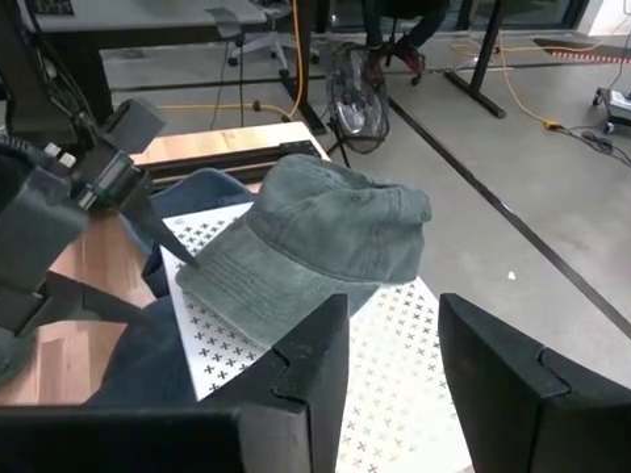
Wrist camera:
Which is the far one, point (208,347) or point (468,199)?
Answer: point (468,199)
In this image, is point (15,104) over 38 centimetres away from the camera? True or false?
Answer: true
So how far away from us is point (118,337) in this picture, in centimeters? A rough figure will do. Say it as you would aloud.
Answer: fifty centimetres
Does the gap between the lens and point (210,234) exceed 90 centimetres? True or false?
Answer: false
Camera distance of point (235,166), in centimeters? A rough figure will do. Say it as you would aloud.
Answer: seventy-five centimetres
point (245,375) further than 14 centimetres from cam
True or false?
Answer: false
